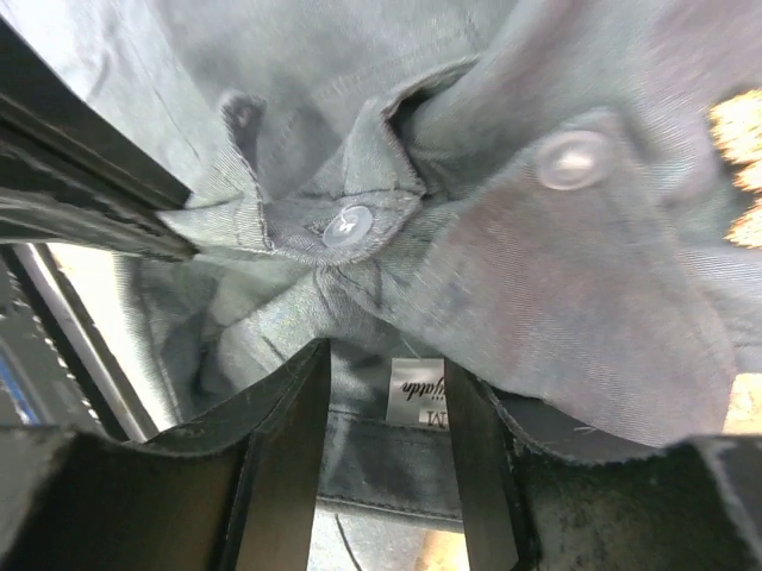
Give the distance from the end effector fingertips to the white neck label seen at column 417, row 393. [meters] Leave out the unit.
0.017
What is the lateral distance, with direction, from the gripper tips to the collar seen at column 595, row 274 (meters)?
right 0.047
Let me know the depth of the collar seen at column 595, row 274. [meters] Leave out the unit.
0.104
